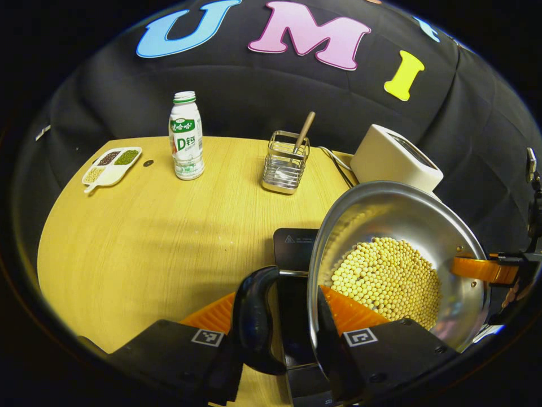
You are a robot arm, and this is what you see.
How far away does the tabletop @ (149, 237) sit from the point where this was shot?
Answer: That's 9.8 in.
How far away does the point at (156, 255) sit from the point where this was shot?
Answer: That's 9.0 in.
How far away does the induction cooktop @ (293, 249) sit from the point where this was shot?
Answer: That's 8.6 in.
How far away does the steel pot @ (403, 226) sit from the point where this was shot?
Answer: That's 7.8 in.
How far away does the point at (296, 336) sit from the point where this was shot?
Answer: That's 5.3 in.
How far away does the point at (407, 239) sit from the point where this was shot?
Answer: That's 7.8 in.
